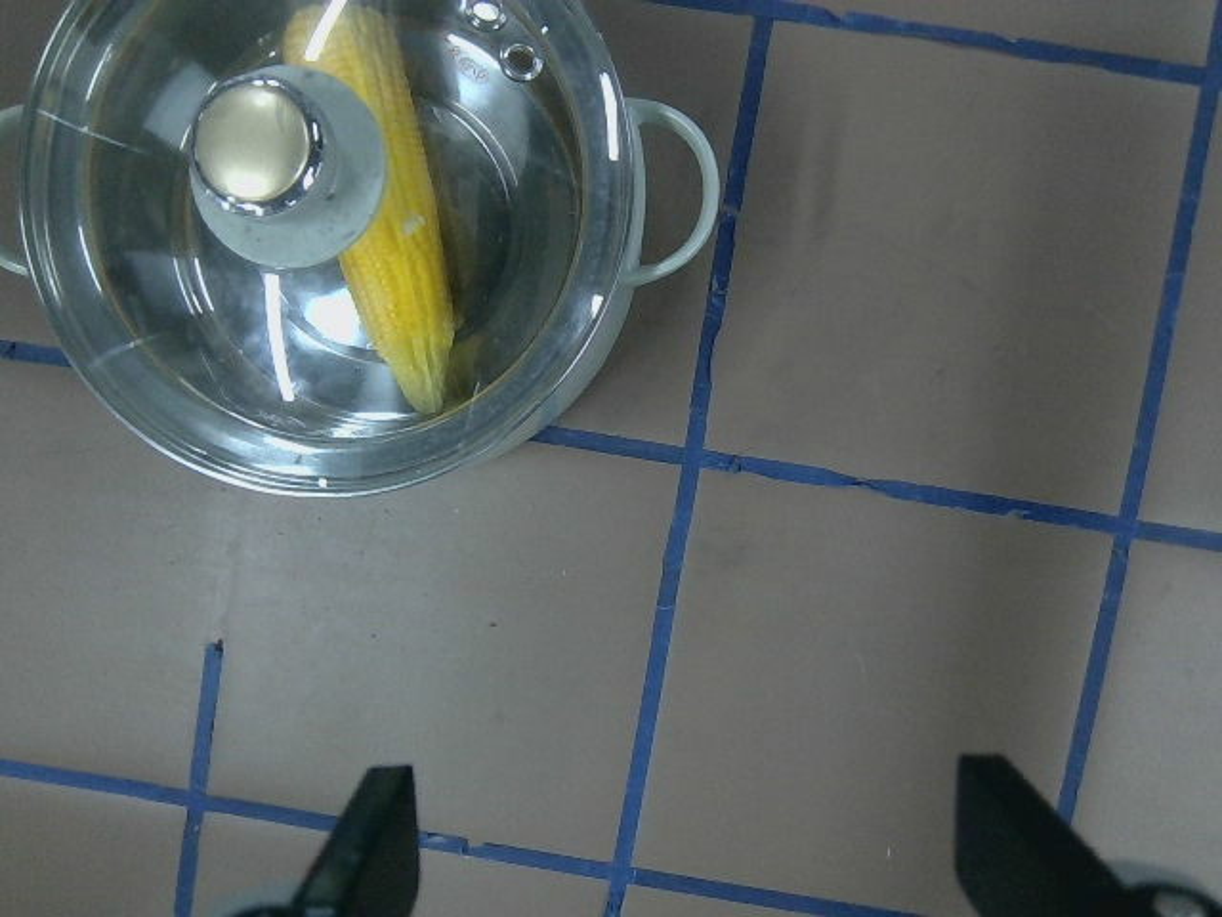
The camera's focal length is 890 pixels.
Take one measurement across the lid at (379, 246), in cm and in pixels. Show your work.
True size ~ 23.6 cm
Edge pixels: (27, 246), (623, 246)
Size in the image = 623 - 27 = 596 px
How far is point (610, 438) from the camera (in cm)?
48.5
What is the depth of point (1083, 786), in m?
0.493
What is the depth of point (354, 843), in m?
0.119
